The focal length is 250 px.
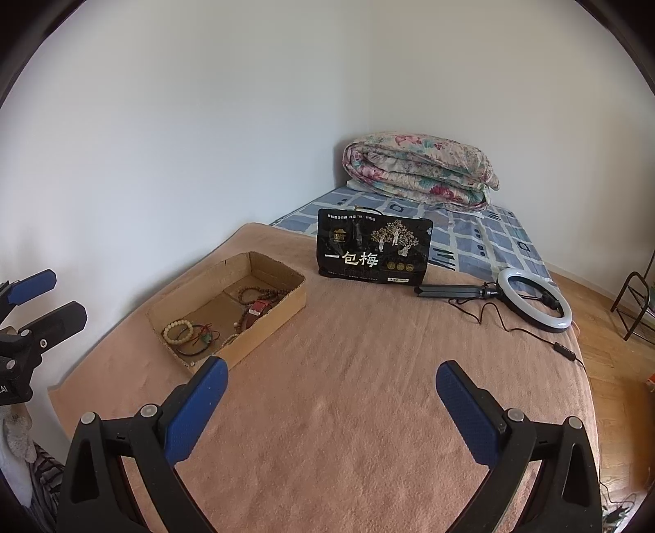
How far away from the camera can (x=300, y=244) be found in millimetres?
668

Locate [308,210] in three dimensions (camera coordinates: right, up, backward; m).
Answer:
(-0.083, 0.286, -0.942)

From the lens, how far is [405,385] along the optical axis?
0.341 metres

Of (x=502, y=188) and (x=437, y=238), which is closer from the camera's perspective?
(x=437, y=238)

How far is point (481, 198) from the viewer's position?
3.145ft

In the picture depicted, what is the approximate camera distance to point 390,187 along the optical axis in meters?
1.109

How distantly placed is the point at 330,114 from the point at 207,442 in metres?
1.210

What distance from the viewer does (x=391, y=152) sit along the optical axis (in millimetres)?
1005

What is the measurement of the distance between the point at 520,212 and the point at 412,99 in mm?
997

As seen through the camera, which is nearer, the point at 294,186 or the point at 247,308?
the point at 247,308

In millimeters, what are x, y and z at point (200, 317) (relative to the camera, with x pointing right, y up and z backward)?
(-243, -61, -427)

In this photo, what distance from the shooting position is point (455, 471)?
0.224 meters

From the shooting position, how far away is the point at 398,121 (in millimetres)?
1299

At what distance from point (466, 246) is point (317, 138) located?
0.733 m

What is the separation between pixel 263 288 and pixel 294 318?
10.8 centimetres

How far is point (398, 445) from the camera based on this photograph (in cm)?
26.4

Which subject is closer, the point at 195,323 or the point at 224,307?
the point at 195,323
